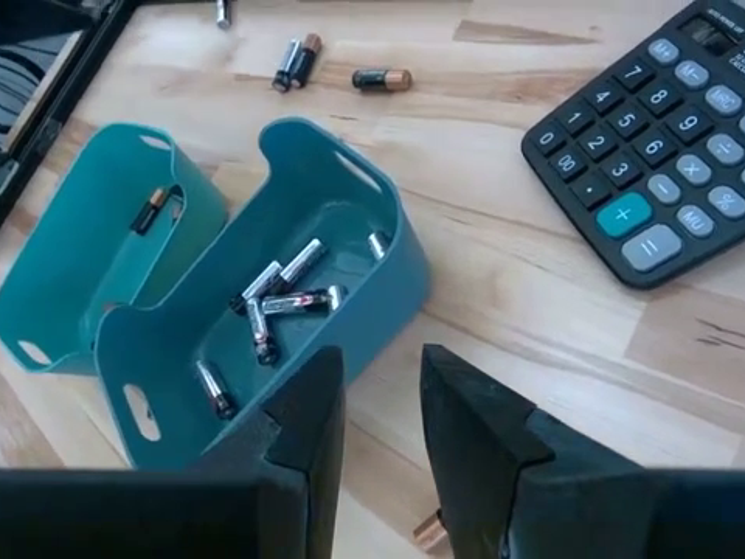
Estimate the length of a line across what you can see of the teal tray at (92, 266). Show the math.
Actual size ≈ 20.9 cm
Edge pixels: (10, 353), (182, 153)
Apparent size = √((182 − 10)² + (353 − 153)²) = 264 px
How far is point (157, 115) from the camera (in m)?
0.569
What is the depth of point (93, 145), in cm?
44.3
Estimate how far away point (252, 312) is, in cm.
35.3
